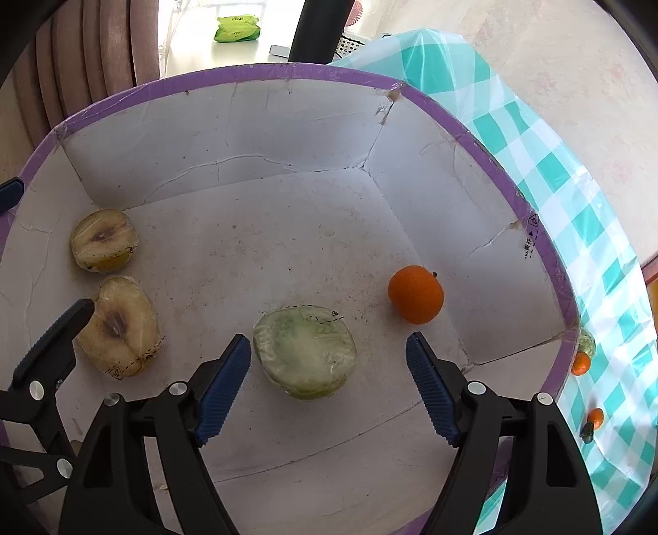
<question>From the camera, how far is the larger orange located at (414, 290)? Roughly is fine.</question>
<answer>It's about 7in away.</answer>
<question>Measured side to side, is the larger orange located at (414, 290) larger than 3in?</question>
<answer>No</answer>
